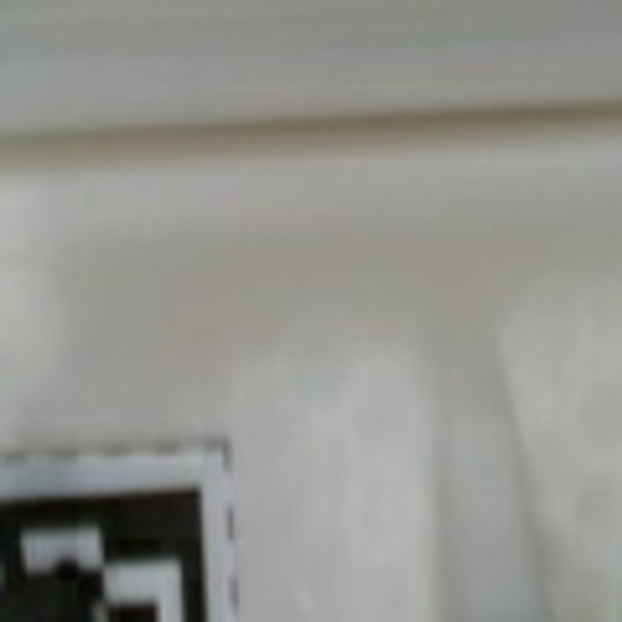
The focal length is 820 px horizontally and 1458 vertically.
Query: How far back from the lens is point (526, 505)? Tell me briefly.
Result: The camera is separated from point (526, 505) by 3 in.
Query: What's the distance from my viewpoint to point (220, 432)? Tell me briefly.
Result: By my estimate, point (220, 432) is 3 in from the camera.
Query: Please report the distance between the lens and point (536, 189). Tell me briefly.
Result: Point (536, 189) is at a depth of 3 in.
